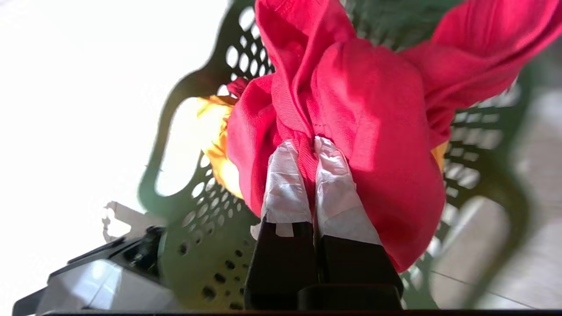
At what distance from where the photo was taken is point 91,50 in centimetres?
63.4

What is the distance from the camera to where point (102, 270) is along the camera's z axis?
401 millimetres

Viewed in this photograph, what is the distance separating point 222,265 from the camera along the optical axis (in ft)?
1.234

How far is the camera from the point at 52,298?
445mm

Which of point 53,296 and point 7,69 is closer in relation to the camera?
point 53,296

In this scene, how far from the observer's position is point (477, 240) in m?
0.537

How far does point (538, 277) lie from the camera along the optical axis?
20.55 inches

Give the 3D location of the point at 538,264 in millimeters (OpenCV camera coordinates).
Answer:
(464, 200, 520)

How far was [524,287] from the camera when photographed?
0.525m

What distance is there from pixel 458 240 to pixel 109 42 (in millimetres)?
835

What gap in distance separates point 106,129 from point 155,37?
9.57 inches

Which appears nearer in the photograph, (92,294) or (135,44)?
(92,294)

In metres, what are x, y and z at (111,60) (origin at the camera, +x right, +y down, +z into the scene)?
(-0.387, -0.213, 0.627)

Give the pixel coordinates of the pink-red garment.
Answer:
[378,145]

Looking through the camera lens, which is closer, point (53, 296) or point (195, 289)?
point (195, 289)

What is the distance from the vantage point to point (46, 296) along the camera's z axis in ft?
1.476

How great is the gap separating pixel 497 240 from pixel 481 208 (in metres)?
0.068

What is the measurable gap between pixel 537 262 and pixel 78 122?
1005 mm
